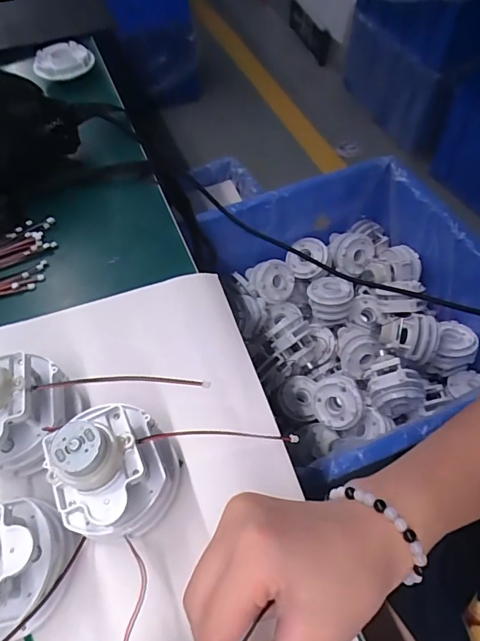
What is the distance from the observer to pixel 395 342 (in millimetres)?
609

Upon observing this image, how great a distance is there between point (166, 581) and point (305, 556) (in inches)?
4.34

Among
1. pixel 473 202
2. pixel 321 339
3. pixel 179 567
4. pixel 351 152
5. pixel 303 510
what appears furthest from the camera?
pixel 351 152

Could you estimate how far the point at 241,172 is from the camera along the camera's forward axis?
44.06 inches

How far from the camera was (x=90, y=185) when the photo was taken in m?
0.42

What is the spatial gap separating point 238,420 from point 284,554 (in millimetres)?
122

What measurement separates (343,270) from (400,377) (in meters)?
0.22

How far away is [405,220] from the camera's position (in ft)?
2.35

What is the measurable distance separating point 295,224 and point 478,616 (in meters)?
0.57

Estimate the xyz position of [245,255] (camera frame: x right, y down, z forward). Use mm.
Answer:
(9, -108, 732)

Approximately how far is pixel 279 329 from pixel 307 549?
0.49 meters

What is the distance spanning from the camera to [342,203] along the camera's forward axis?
2.414 ft

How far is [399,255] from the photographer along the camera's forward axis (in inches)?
27.99

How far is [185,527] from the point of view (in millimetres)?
259

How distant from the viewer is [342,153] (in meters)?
1.66

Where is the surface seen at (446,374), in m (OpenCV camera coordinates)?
(0.311, 0.081, 0.658)

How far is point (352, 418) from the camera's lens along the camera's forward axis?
0.59 meters

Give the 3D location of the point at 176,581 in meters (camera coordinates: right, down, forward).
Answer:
(-0.035, 0.146, 0.244)

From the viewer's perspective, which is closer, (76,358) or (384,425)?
(76,358)

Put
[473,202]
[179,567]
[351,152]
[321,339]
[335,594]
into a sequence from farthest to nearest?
[351,152] → [473,202] → [321,339] → [179,567] → [335,594]

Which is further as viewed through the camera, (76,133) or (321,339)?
(321,339)

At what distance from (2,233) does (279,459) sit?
308mm

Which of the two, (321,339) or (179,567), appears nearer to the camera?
(179,567)
